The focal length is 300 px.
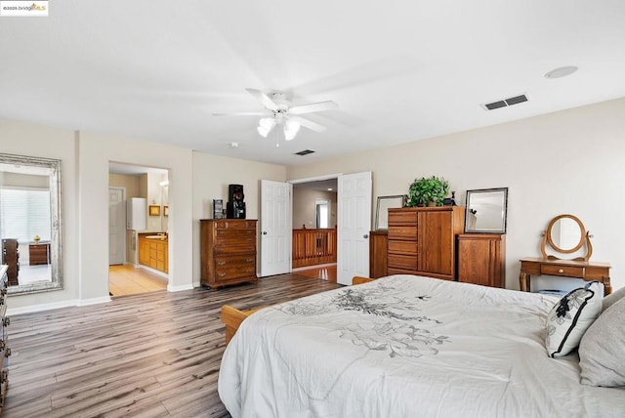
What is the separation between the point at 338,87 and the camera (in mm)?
2859

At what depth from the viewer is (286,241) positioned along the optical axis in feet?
22.9

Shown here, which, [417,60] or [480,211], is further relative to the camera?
[480,211]

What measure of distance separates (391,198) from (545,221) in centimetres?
214

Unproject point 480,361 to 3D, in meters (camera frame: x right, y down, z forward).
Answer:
(0.69, 0.62, 1.21)

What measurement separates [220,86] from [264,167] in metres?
3.86

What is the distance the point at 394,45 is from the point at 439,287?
1.92 m

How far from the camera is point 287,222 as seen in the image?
696 cm

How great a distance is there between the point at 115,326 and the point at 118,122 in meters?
2.57

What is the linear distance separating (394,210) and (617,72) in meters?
2.66

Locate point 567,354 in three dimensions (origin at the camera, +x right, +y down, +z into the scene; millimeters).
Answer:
(1077, 611, 1256)

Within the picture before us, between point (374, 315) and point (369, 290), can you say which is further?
point (369, 290)

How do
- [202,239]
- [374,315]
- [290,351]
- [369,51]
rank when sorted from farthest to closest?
[202,239], [369,51], [374,315], [290,351]

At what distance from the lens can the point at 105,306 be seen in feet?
14.0

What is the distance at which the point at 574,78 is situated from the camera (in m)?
2.69

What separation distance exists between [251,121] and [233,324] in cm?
268

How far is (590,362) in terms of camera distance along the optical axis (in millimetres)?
1066

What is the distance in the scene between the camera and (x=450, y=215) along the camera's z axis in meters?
3.92

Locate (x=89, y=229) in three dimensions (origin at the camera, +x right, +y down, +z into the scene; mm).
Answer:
(-3272, 294, 4367)

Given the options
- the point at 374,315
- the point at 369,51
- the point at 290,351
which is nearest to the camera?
the point at 290,351

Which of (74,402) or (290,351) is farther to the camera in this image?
(74,402)

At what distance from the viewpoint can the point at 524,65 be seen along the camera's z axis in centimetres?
246

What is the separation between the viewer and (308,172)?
21.7 ft
